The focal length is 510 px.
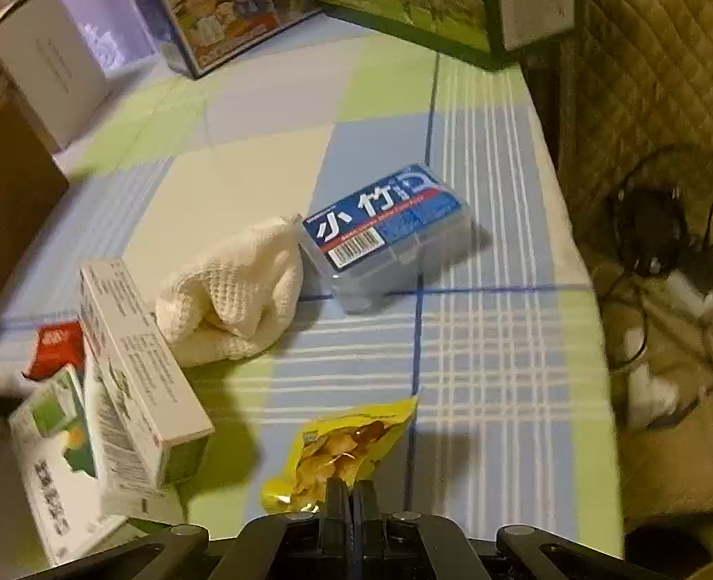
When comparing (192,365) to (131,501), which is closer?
(131,501)

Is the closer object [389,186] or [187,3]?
[389,186]

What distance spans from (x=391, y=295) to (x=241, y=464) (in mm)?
118

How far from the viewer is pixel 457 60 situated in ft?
1.383

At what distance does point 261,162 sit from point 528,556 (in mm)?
357

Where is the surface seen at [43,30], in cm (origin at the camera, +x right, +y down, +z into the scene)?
(-34.7, -31.2, 45.9)

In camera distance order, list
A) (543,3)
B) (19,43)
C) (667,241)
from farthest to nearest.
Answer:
(667,241)
(19,43)
(543,3)

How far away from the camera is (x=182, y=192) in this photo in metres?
0.390

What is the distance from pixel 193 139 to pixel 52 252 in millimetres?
159

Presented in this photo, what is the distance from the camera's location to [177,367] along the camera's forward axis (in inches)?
9.06

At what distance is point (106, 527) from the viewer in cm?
19.4

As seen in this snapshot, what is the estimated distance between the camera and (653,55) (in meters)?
0.473

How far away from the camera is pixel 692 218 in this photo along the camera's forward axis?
610mm

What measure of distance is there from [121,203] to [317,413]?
27.9cm

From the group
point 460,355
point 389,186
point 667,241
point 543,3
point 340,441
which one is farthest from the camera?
point 667,241

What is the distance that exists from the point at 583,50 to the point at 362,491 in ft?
1.814

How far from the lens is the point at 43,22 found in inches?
17.94

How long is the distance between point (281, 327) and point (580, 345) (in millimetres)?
152

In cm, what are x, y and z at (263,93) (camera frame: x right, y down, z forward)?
(-8.6, -18.7, 46.0)

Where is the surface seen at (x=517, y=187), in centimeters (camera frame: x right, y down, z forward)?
(9.9, -6.5, 30.7)

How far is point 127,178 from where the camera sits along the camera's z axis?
43.1 cm

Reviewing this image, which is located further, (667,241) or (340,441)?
(667,241)

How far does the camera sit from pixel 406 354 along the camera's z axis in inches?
9.99
